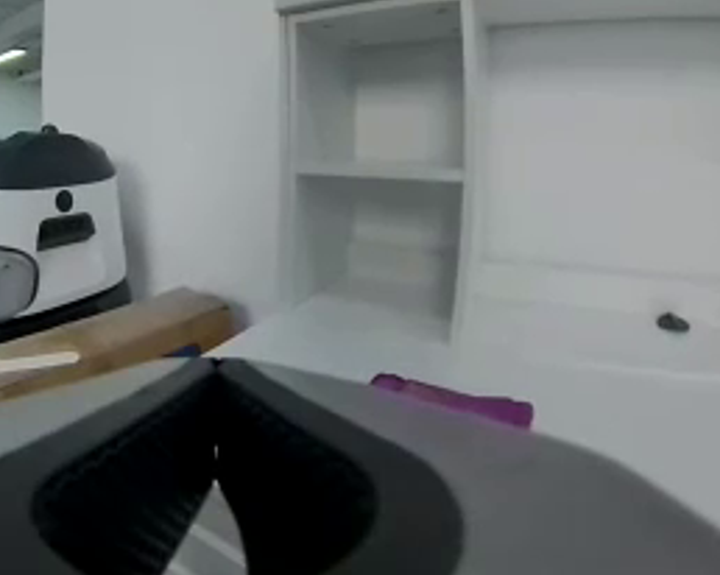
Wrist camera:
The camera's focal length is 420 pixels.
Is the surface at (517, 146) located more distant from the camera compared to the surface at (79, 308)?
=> no
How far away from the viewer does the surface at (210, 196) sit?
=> 98.3 cm
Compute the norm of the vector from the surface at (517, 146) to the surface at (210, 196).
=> 69.4 cm
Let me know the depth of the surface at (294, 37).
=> 55.9 cm
